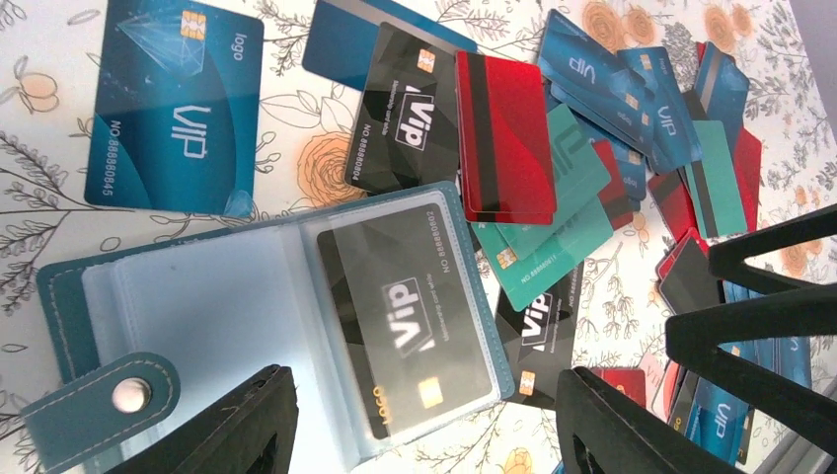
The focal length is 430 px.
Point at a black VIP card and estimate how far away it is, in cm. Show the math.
Position in the image: (408, 328)
Endpoints: (376, 218), (435, 417)
Apparent size = sqrt((435 - 376)**2 + (417 - 218)**2) = 208 px
Physical size ~ 8.5 cm
Depth = focal length * physical size / apparent size = 430 * 8.5 / 208 = 17.6 cm
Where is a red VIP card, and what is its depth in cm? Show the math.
Position in the image: (503, 132)
Endpoints: (502, 59), (510, 222)
Apparent size = sqrt((510 - 502)**2 + (222 - 59)**2) = 163 px
Physical size ~ 9.0 cm
Depth = focal length * physical size / apparent size = 430 * 9.0 / 163 = 23.7 cm
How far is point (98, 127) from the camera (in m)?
0.148
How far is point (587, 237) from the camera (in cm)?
24.2
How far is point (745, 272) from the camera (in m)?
0.203
